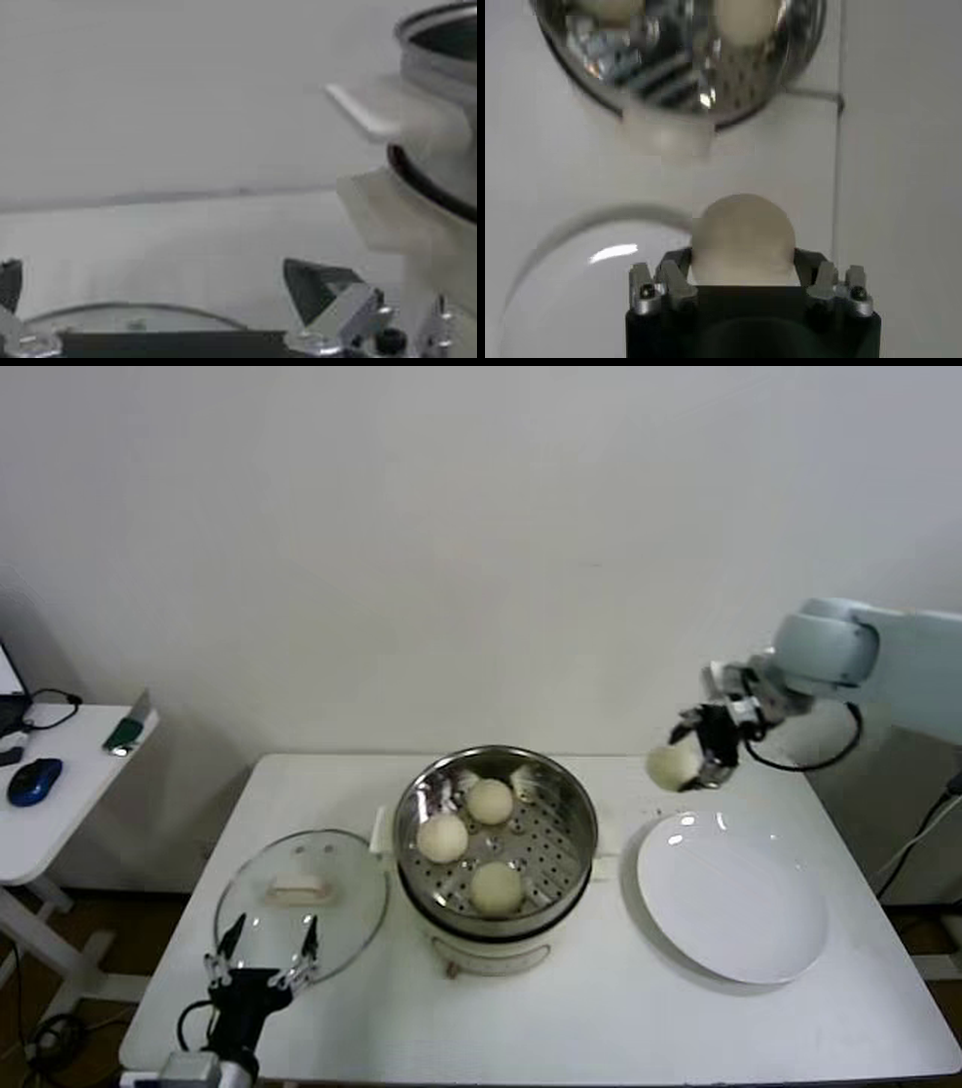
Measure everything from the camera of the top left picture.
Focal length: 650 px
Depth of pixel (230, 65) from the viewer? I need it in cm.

67.0

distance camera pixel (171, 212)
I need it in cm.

68.1

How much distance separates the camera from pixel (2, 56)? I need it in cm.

63.4

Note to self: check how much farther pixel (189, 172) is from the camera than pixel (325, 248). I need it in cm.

10.1

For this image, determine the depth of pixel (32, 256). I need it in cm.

60.1

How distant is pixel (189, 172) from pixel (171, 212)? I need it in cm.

5.2

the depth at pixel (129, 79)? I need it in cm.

66.2

